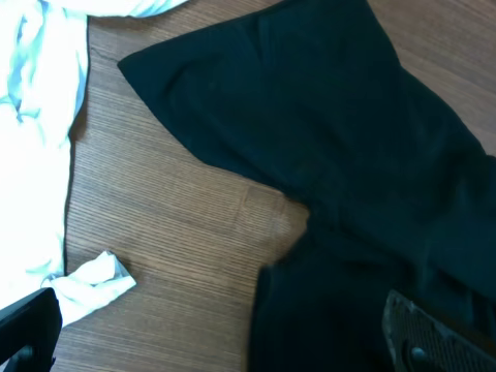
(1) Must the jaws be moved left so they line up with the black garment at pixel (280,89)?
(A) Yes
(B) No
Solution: B
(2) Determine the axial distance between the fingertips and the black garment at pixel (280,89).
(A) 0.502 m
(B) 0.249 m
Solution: B
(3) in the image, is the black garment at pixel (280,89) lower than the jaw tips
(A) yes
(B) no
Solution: B
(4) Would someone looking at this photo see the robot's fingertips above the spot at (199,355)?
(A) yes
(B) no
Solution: A
